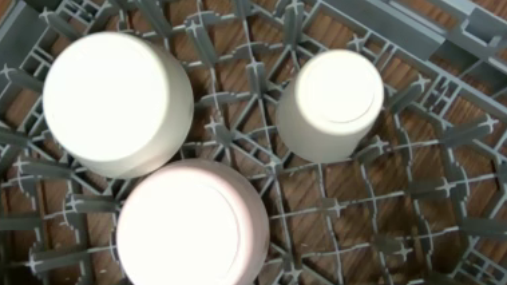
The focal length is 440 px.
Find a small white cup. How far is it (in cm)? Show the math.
Location: (335, 105)
Endpoints: (293, 79), (367, 133)
Size in the image = √((367 − 293)² + (133 − 79)²) = 92 px
Physical size ≈ 5.9 cm
Distance from the camera = focal length × physical size ÷ size in the image = 440 × 5.9 ÷ 92 = 28.2 cm
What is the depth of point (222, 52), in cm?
40.1
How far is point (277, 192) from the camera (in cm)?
37.9
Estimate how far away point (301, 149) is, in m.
0.332
